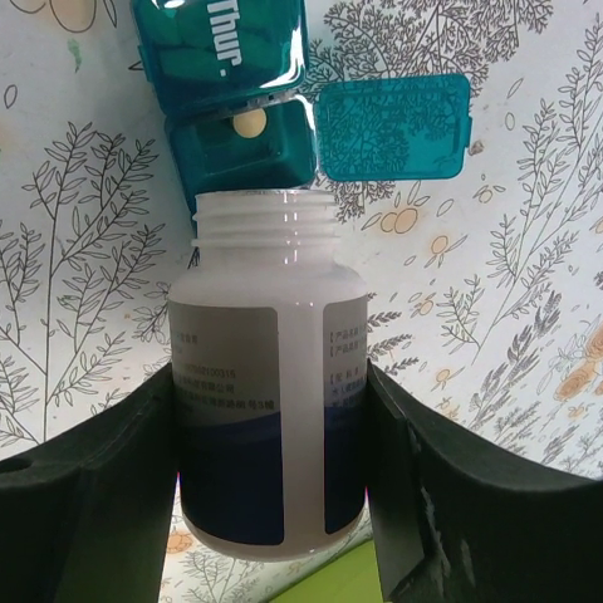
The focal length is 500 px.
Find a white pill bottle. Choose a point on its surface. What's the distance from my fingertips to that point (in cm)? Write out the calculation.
Where the fingertips would meet: at (273, 370), depth ≈ 14.9 cm
White pill bottle: at (268, 320), depth ≈ 10.3 cm
Forward = object depth − fingertip depth = 10.3 − 14.9 = -4.6 cm
Right of the fingertips ≈ -0.1 cm
Down from the fingertips ≈ -1.6 cm
Total distance = √(forward² + right² + down²) = √((-4.6)² + (-0.1)² + (-1.6)²) = 4.9 cm
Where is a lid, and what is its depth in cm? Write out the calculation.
Location: (401, 128)
Edge pixels: (319, 131), (470, 125)
Apparent size = √((470 − 319)² + (131 − 125)²) = 151 px
Physical size ≈ 4.0 cm
Distance from the camera = focal length × physical size ÷ apparent size = 500 × 4.0 ÷ 151 = 13.2 cm
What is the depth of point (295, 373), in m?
0.105
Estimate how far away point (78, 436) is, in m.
0.088
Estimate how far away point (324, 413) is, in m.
0.110
